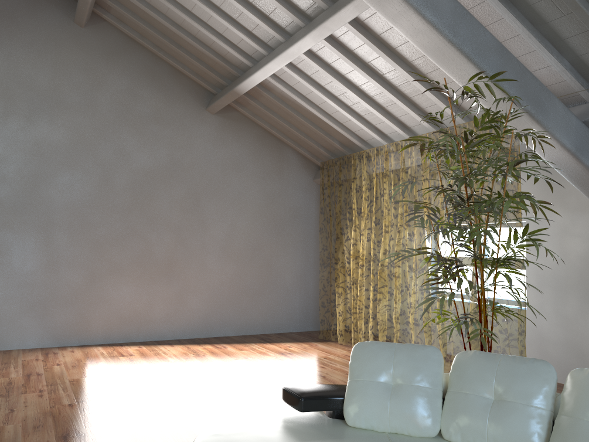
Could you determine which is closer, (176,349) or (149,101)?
(176,349)

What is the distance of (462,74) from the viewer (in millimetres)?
3873

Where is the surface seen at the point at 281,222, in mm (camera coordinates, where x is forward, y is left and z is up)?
(7959, 197, -23)

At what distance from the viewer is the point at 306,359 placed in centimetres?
603

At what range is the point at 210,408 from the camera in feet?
13.4

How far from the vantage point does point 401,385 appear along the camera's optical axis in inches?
101

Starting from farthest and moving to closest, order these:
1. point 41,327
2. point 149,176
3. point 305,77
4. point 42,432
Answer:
point 149,176 → point 41,327 → point 305,77 → point 42,432

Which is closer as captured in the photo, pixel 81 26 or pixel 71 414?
pixel 71 414

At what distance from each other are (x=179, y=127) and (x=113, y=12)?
165 centimetres

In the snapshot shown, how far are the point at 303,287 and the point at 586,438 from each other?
619 centimetres

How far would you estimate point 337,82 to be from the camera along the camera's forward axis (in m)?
5.70

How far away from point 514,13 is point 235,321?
5368 millimetres

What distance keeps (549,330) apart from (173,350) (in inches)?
167

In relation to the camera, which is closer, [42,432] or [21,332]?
[42,432]

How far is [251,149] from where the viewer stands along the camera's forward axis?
777cm

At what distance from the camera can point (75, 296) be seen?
6566 millimetres

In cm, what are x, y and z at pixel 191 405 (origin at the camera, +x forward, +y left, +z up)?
(416, 83, -148)

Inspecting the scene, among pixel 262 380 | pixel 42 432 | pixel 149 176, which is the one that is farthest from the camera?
pixel 149 176

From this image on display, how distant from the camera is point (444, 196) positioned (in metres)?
3.84

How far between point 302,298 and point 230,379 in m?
3.16

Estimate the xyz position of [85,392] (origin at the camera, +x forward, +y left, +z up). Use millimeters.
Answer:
(4472, 1802, -1477)

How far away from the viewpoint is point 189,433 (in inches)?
139

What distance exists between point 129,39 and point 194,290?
353 centimetres
